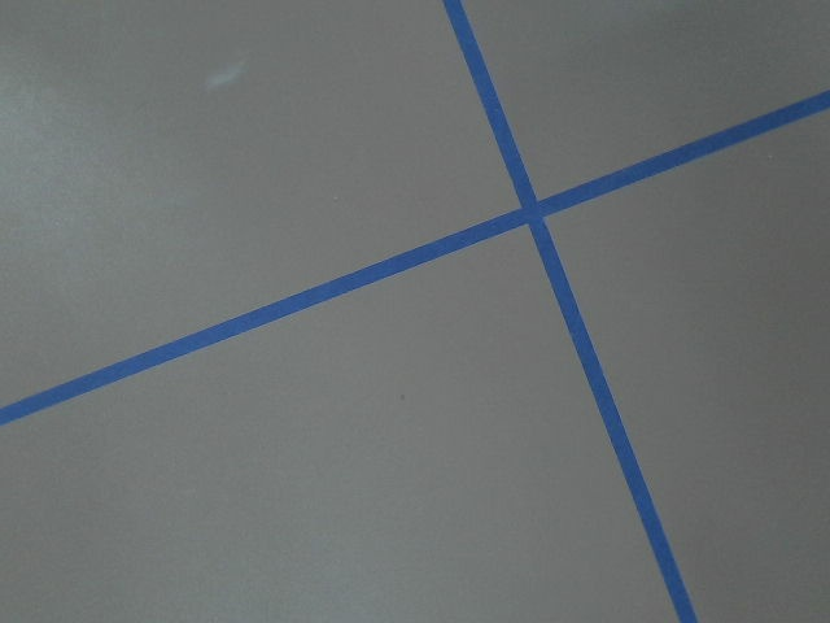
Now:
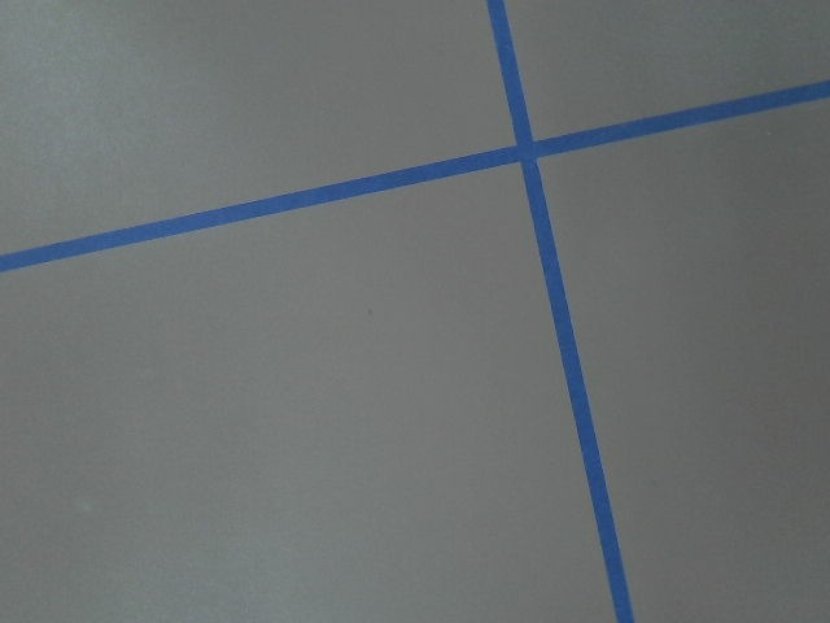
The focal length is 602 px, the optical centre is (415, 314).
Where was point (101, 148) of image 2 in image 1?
[107, 275]
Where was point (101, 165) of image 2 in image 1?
[110, 292]
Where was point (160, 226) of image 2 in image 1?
[179, 344]
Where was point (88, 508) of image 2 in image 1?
out of view
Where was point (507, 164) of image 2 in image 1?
[515, 227]
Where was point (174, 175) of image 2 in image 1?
[185, 291]
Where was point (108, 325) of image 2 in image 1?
[144, 450]
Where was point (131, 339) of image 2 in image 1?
[170, 460]
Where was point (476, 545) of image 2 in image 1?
[544, 607]
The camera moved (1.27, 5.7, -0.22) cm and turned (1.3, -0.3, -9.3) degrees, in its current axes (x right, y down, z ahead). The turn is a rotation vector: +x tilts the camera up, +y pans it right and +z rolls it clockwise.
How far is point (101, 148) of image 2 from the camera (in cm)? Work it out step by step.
In image 1: (107, 275)
Lens distortion: small
Corrected for the turn = (107, 275) rotated by (-1.3, 0.3, 9.3) degrees = (121, 240)
Parallax in y = 240 - 148 = 92 px
Pixels from centre = 240 - 314 = -74 px
Depth = (focal length * move down - pixels from centre * move ahead) / parallax = (602 * 5.7 - (-74) * (-0.22)) / 92 = (3431.4 - 16.28) / 92 = 3415.12 / 92 = 37.1 cm
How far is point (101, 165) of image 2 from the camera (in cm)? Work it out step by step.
In image 1: (110, 292)
Lens distortion: small
Corrected for the turn = (110, 292) rotated by (-1.3, 0.3, 9.3) degrees = (121, 257)
Parallax in y = 257 - 165 = 92 px
Pixels from centre = 257 - 314 = -57 px
Depth = (focal length * move down - pixels from centre * move ahead) / parallax = (602 * 5.7 - (-57) * (-0.22)) / 92 = (3431.4 - 12.54) / 92 = 3418.86 / 92 = 37.2 cm
